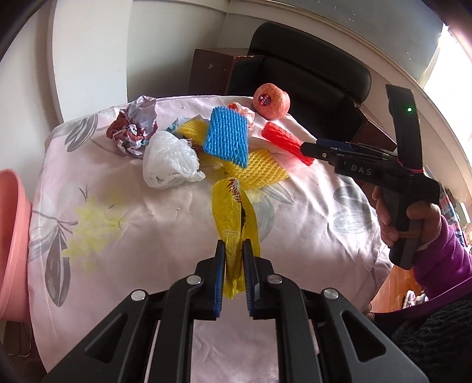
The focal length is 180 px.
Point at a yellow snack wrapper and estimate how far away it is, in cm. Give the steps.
Pixel: (234, 214)
Edges: (229, 176), (244, 285)
Apparent size = sqrt((244 - 229)^2 + (285 - 176)^2) = 110 px
True size: about 8.2 cm
Depth = focal length * true size / apparent size = 180 * 8.2 / 110 = 13.4 cm
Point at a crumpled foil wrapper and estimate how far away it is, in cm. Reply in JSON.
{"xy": [132, 127], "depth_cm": 19.3}
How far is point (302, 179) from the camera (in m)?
0.264
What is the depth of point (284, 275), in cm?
16.9
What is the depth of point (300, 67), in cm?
80.8
